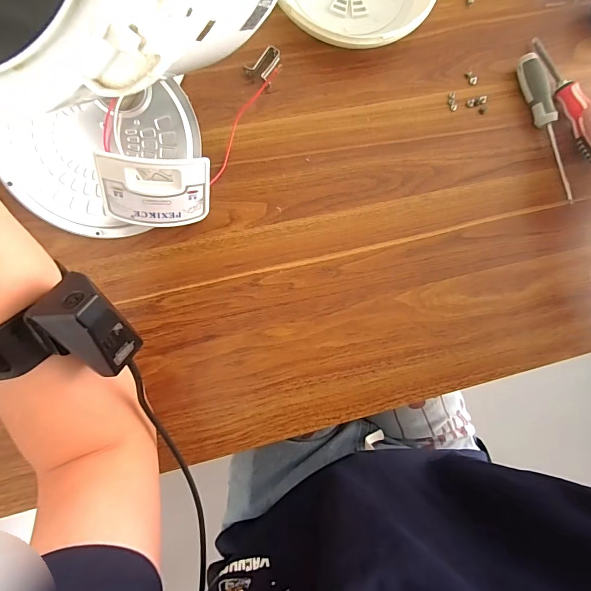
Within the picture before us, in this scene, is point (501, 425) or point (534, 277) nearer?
point (534, 277)

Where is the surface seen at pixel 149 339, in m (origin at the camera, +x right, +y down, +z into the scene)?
(-0.151, 0.045, 0.382)

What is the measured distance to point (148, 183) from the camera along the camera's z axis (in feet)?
1.102

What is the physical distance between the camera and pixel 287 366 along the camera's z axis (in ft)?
1.269

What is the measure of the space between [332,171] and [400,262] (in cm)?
13.0

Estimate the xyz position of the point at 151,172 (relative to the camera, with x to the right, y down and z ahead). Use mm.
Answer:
(-146, -125, 360)

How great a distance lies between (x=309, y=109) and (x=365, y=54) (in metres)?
0.103

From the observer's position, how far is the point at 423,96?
414 millimetres

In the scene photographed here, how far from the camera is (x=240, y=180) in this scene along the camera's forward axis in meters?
0.394

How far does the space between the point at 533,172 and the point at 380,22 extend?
0.865ft

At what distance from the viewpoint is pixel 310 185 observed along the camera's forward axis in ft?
1.303

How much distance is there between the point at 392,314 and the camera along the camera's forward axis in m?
0.395

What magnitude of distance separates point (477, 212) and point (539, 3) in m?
0.314

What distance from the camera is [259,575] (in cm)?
27.9

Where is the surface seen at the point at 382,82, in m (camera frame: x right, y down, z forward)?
(0.106, -0.261, 0.412)

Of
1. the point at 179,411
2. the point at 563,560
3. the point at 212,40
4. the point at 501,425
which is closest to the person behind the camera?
the point at 212,40

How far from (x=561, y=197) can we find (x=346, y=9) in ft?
1.146

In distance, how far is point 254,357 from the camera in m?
0.385

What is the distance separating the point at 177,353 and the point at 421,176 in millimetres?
338

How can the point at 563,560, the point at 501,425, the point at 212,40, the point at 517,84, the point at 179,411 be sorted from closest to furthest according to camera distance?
the point at 212,40, the point at 563,560, the point at 179,411, the point at 517,84, the point at 501,425

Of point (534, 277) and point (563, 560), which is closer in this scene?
point (563, 560)

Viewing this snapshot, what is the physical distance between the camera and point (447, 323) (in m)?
0.397

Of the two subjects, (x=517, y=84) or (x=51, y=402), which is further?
(x=517, y=84)
